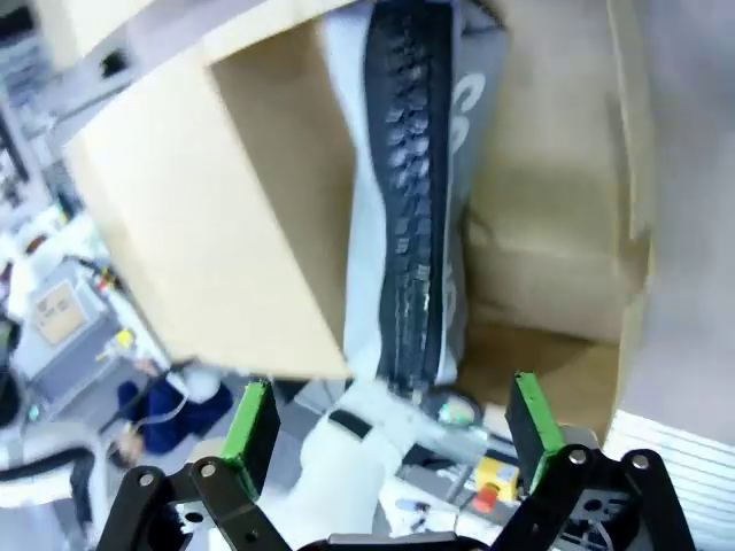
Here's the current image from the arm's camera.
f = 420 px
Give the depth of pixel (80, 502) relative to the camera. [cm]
36.5
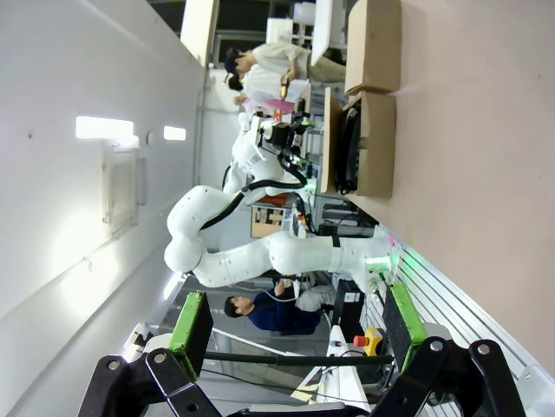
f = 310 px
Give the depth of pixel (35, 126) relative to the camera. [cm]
158.8
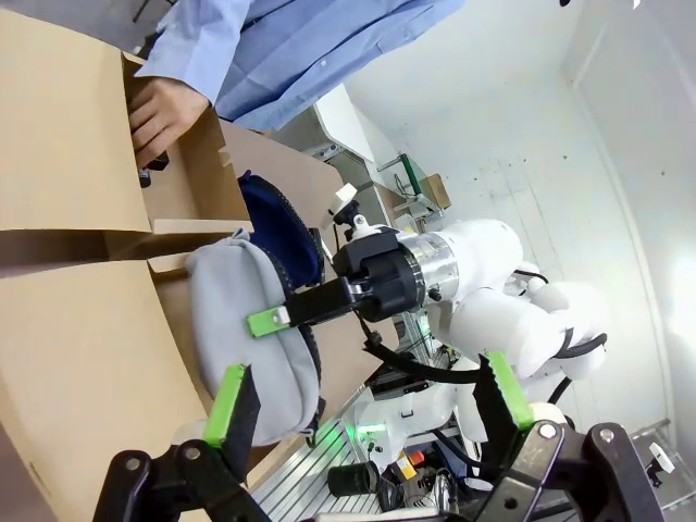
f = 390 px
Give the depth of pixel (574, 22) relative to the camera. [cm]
229.5
